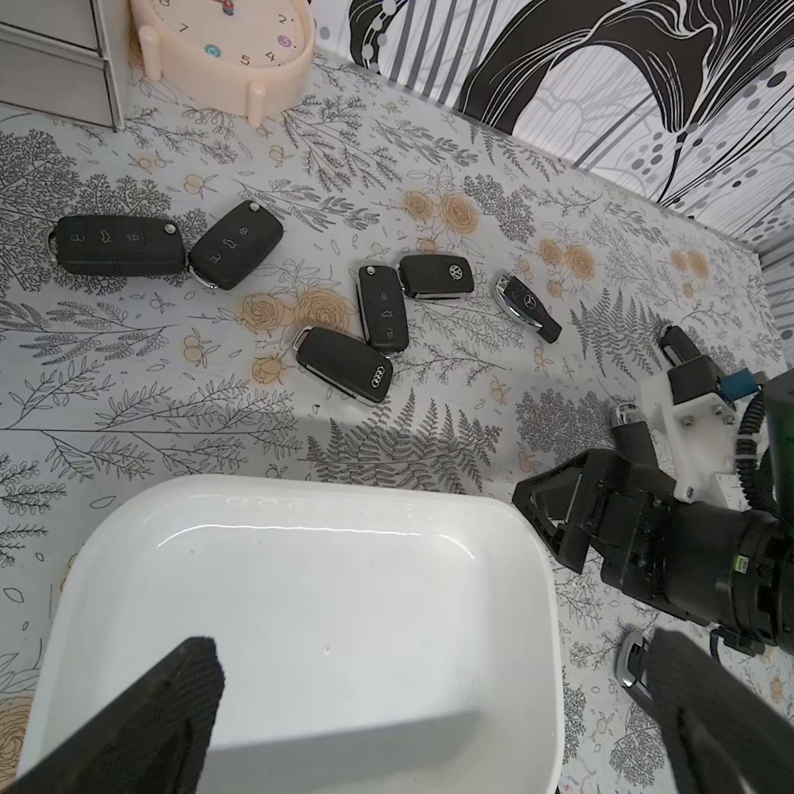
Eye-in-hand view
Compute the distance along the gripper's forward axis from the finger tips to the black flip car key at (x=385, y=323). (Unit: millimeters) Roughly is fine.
259 mm

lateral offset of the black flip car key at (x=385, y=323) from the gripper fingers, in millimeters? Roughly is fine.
left by 29 mm

